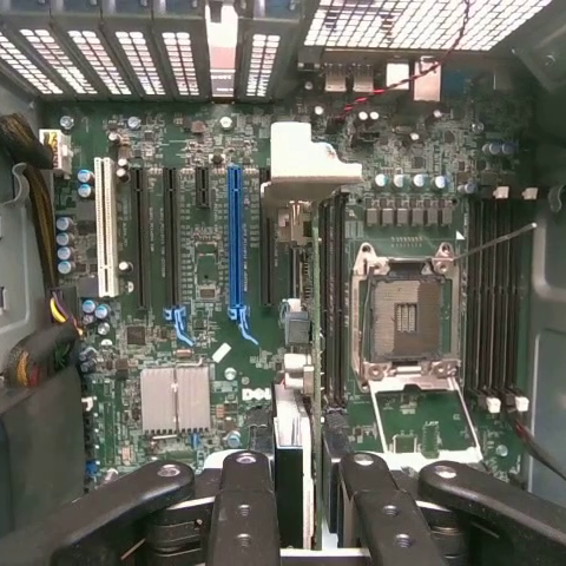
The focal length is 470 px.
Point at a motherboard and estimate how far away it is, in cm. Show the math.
Pixel: (190, 271)
Edges: (72, 285), (528, 277)
Apparent size = sqrt((528 - 72)^2 + (285 - 277)^2) = 456 px
Real size ≈ 31.0 cm
Depth = focal length * real size / apparent size = 470 * 31.0 / 456 = 32.0 cm
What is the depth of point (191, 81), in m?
0.264
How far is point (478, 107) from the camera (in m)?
0.314
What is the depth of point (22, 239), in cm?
26.7
